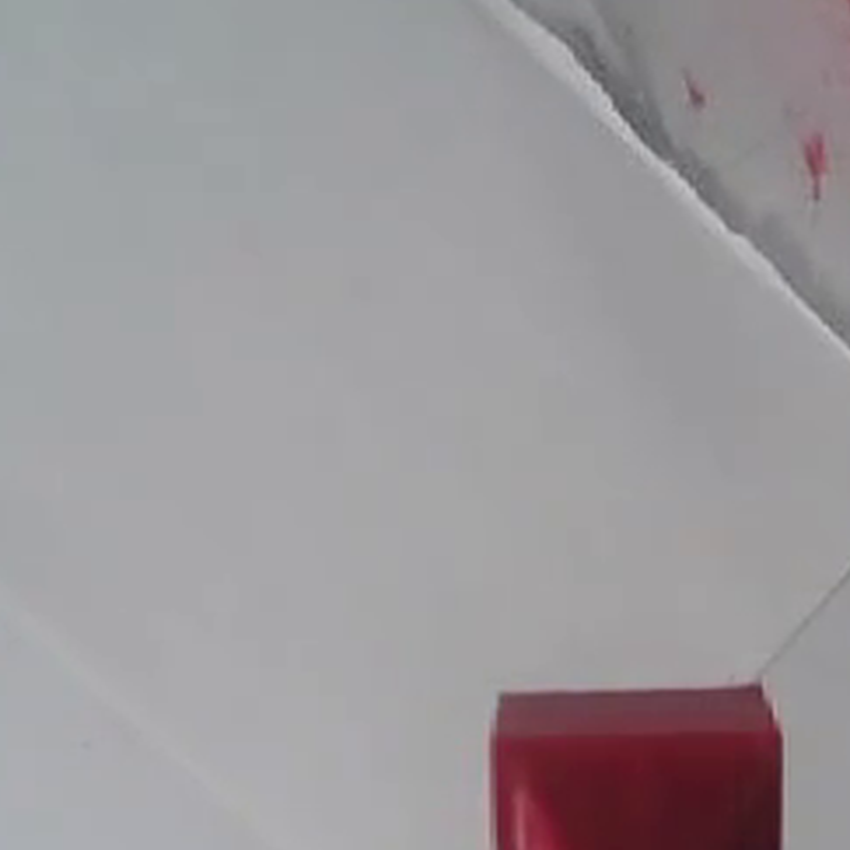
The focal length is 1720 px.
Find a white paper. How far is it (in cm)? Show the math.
Position in the image: (229, 295)
Endpoints: (84, 665), (566, 97)
Size in pixels = √((566 − 84)² + (665 − 97)²) = 745 px
Physical size ≈ 10.2 cm
Depth = focal length × physical size ÷ size in pixels = 1720 × 10.2 ÷ 745 = 23.5 cm
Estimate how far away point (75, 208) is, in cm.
23.6
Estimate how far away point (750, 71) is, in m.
0.23
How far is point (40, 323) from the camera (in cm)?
23.6
